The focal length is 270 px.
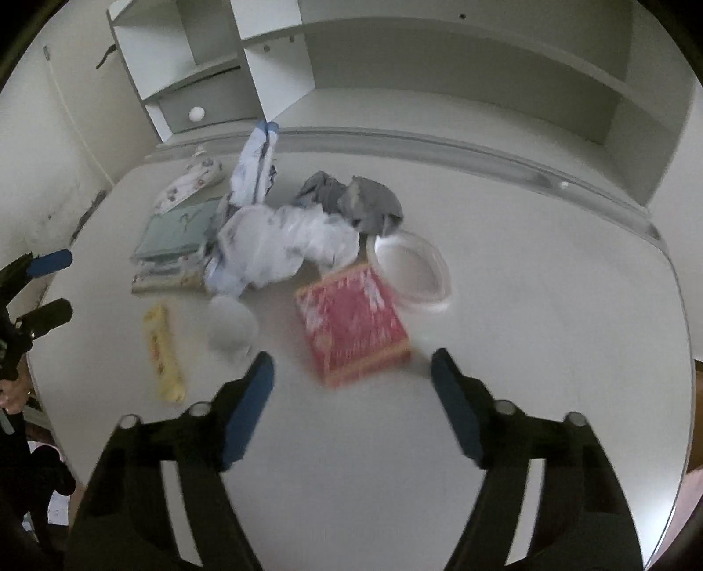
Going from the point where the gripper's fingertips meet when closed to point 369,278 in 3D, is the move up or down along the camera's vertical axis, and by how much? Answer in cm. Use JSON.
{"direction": "up", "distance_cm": 4.2}

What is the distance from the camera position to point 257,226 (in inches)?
4.78

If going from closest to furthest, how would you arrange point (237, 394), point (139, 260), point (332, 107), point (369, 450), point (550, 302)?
point (237, 394), point (369, 450), point (550, 302), point (139, 260), point (332, 107)

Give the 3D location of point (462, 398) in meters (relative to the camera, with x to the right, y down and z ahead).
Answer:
(0.036, 0.036, 0.079)

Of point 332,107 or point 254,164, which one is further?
point 332,107

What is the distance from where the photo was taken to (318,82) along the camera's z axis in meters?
0.339

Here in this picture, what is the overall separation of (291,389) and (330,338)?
0.037 m

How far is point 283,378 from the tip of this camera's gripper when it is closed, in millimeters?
38

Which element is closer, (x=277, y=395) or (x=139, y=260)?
(x=277, y=395)

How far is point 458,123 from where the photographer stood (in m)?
0.245

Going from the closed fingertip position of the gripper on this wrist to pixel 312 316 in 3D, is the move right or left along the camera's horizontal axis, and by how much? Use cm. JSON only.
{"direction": "left", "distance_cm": 2.0}

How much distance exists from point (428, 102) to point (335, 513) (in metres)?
0.410

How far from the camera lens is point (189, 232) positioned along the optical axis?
18.0 centimetres

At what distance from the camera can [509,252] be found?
0.153 meters

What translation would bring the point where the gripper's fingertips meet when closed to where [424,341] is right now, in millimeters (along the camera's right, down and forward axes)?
(35, -10, 2)

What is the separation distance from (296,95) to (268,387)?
0.393 metres

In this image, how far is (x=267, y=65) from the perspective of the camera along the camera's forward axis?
236 mm

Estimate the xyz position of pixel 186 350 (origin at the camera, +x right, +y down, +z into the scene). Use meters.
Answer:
(-0.104, 0.038, 0.142)

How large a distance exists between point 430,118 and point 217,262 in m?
0.272

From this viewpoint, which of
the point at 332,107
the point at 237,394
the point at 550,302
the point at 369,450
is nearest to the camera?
the point at 237,394

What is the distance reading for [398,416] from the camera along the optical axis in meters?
0.115

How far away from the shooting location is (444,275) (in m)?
0.147

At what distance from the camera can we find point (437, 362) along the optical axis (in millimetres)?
104

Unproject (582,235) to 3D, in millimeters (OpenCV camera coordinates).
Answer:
(183, -43, 154)

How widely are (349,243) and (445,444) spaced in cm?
11.1

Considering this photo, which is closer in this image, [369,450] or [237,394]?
[237,394]

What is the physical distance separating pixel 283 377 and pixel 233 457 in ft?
0.219
